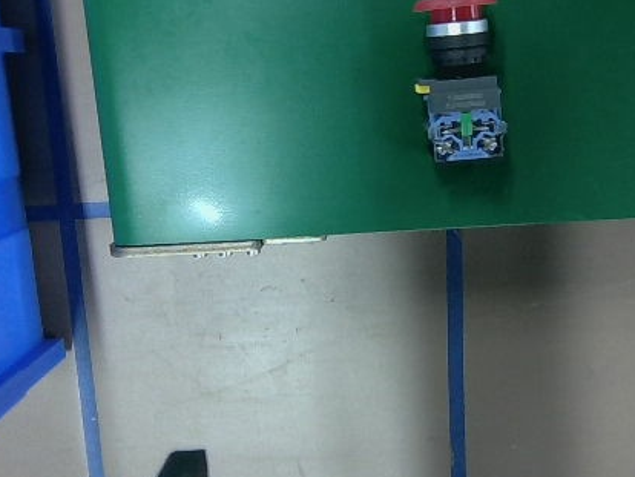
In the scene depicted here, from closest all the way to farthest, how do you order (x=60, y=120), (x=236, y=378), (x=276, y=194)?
(x=276, y=194), (x=60, y=120), (x=236, y=378)

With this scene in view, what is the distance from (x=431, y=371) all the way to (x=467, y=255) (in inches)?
3.16

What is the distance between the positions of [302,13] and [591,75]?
0.486 feet

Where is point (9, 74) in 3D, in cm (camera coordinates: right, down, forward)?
(-18.3, -9.8, 43.7)

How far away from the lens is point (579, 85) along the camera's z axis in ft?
1.14

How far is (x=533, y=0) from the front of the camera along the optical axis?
1.115 feet

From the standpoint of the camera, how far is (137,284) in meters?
0.46

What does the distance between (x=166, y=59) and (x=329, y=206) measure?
110 millimetres

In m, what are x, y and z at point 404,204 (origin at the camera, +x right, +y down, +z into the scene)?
(0.045, -0.018, 0.366)

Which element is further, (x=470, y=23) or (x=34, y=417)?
(x=34, y=417)

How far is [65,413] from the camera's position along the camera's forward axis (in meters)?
0.48

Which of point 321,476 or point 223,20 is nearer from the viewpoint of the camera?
point 223,20

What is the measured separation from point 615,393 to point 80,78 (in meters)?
0.39

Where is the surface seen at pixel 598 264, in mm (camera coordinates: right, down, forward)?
(176, 17, 435)

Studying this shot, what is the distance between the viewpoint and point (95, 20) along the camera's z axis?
35.9 centimetres

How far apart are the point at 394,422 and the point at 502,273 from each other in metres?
0.12

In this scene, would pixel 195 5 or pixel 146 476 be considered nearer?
pixel 195 5

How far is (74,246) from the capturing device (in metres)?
0.46

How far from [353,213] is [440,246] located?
94 millimetres

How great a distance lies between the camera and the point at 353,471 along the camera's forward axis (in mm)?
478

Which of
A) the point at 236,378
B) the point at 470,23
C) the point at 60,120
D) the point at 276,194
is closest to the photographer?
the point at 470,23

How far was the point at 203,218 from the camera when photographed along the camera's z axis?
37.7 cm

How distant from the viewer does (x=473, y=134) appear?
0.34 m
